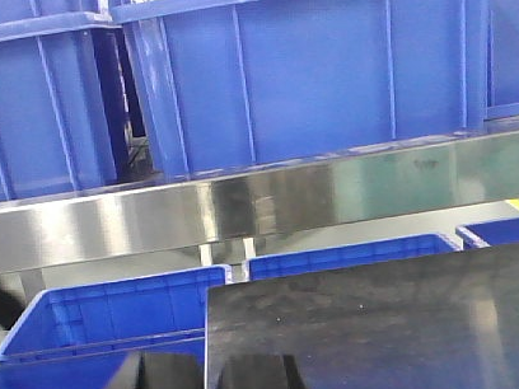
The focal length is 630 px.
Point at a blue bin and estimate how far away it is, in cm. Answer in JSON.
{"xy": [265, 71], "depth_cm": 58.5}
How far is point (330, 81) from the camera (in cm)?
58.6
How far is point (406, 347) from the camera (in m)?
0.442
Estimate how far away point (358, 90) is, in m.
0.587
